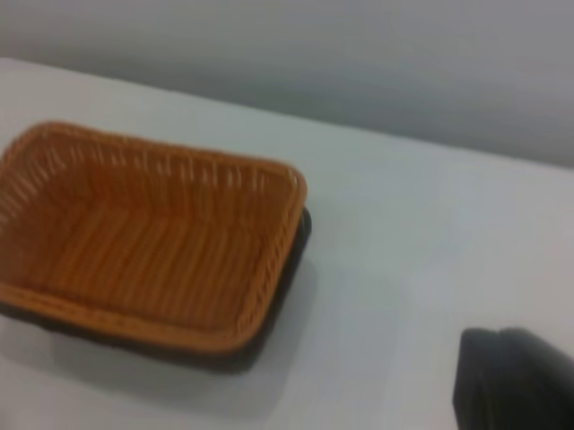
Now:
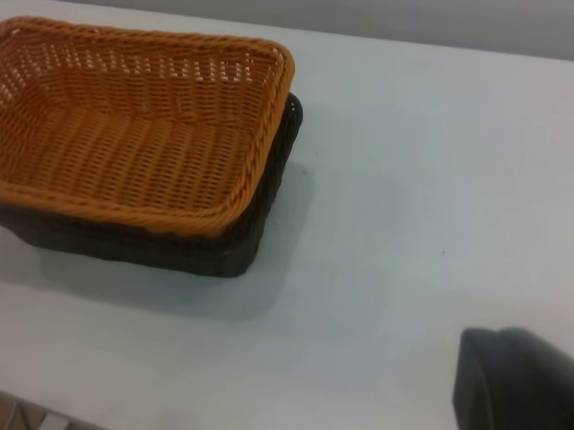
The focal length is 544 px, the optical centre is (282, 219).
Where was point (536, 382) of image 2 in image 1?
on the gripper
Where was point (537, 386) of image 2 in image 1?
on the gripper
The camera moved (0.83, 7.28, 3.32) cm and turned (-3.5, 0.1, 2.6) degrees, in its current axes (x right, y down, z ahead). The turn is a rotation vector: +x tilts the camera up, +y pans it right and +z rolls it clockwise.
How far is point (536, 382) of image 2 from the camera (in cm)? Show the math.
Same point in image 1: it moves with the camera, so can't triangulate
Depth by eye ≈ 9.5 cm
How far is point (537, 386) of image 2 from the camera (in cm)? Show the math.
Same point in image 1: it moves with the camera, so can't triangulate
Depth by eye ≈ 9.4 cm
